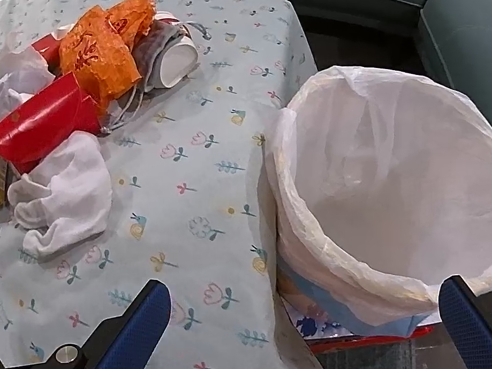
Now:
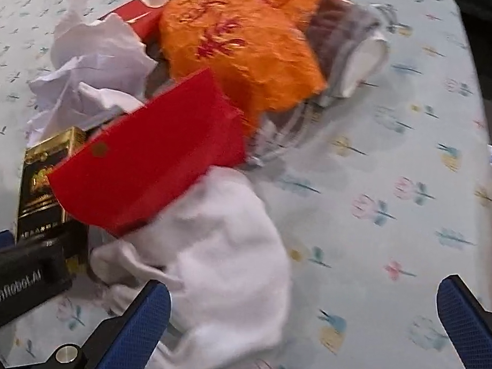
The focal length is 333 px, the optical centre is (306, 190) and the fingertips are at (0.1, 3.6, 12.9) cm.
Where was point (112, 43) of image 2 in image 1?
[29, 64]
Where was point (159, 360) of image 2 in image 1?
[35, 241]
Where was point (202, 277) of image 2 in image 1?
[61, 186]
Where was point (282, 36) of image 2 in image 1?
[116, 50]
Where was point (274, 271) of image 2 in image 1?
[100, 181]
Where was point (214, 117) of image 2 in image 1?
[74, 101]
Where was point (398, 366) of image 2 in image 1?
[180, 249]
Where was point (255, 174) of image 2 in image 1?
[106, 138]
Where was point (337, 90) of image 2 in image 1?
[154, 81]
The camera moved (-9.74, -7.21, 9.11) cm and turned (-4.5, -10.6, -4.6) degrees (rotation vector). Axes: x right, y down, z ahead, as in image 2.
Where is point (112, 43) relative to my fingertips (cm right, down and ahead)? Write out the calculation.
Match in image 1: (29, 64)
Lens distortion: too large to triangulate
Depth by eye ~ 17.4 cm
Right of the camera ~ -12.6 cm
Down from the camera ~ -9.6 cm
From the fingertips = (right, down, depth) - fingertips = (-12.6, -9.6, 17.4) - (0.1, 3.6, 12.9) = (-12.7, -13.2, 4.5) cm
If I closed now, would that point be between the fingertips? no
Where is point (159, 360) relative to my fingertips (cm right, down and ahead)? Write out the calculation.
Match in image 1: (35, 241)
Lens distortion: too large to triangulate
Depth by eye ~ 13.2 cm
Right of the camera ~ -7.0 cm
Down from the camera ~ 8.0 cm
From the fingertips = (right, down, depth) - fingertips = (-7.0, 8.0, 13.2) - (0.1, 3.6, 12.9) = (-7.1, 4.4, 0.3) cm
If I closed now, would that point be between the fingertips? no
